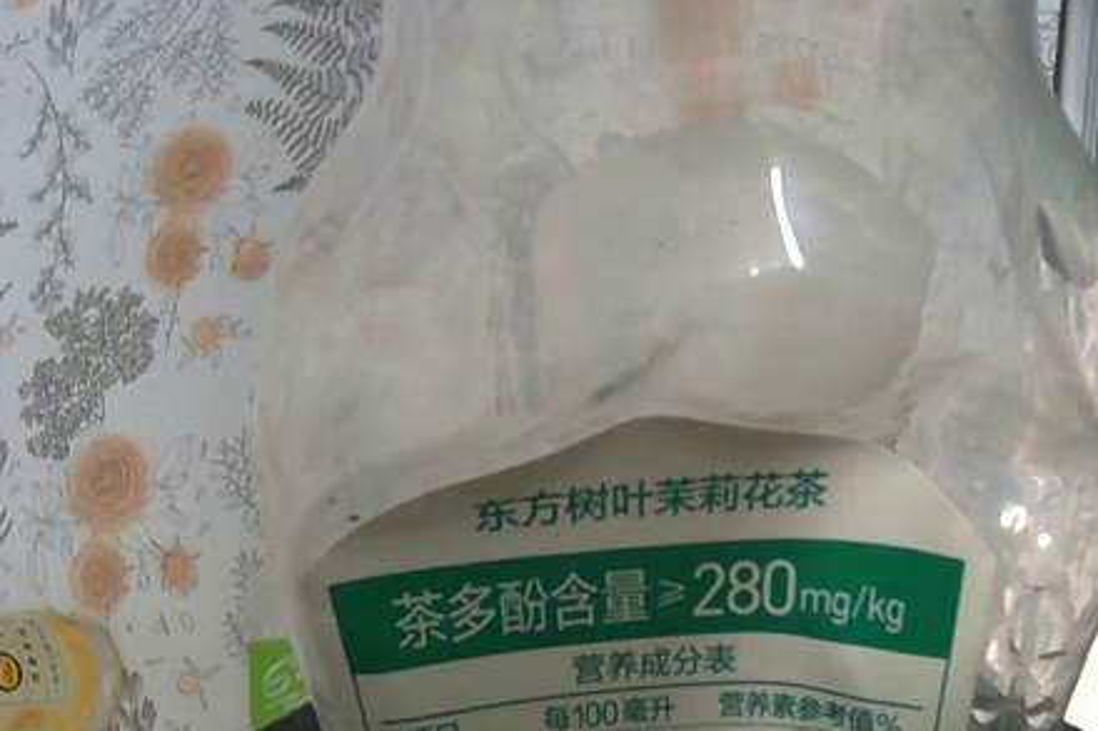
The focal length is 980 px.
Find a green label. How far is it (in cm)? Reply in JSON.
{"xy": [854, 595], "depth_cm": 6.2}
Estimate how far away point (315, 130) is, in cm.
43.6
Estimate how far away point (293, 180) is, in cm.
43.4
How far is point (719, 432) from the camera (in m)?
0.056
